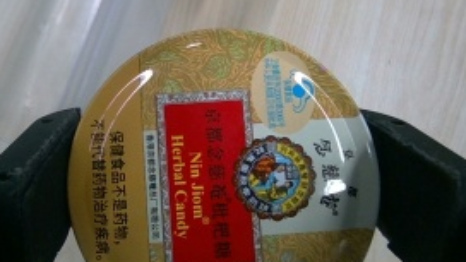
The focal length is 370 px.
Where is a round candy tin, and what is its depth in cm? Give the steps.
Position in the image: (225, 189)
Endpoints: (71, 170), (376, 170)
Size in pixels = 376 - 71 = 305 px
Physical size: about 6.6 cm
Depth = focal length * physical size / size in pixels = 370 * 6.6 / 305 = 8.0 cm
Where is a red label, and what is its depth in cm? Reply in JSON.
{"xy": [211, 228], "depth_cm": 7.8}
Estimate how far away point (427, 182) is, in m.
0.072
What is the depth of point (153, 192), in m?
0.079
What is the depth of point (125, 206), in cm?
7.9
